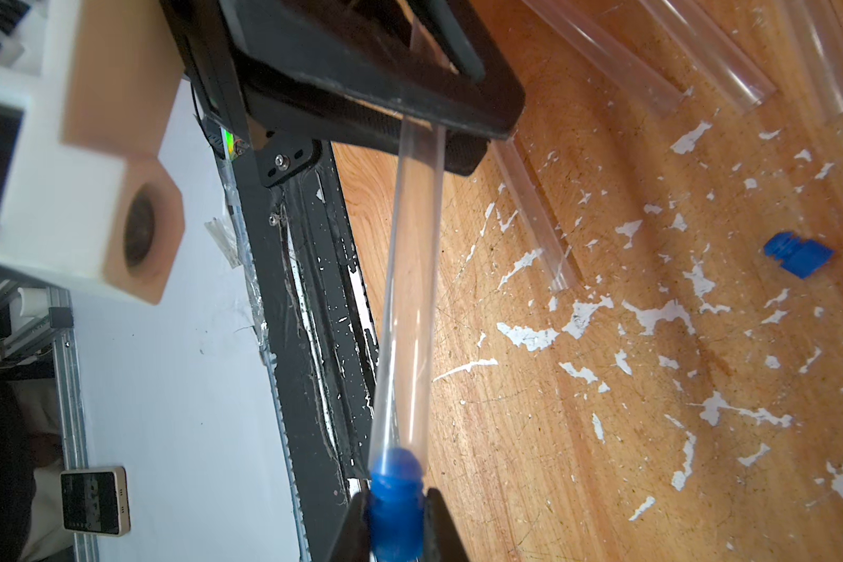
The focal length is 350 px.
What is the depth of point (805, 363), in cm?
18.0
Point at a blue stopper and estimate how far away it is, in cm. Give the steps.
Location: (394, 519)
Endpoints: (369, 507), (423, 507)
Size in pixels = 423 − 369 = 54 px
Actual size ≈ 1.3 cm
Depth = focal length × actual size ÷ size in pixels = 350 × 1.3 ÷ 54 = 8.4 cm
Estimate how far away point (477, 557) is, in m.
0.252
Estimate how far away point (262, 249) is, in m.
0.353
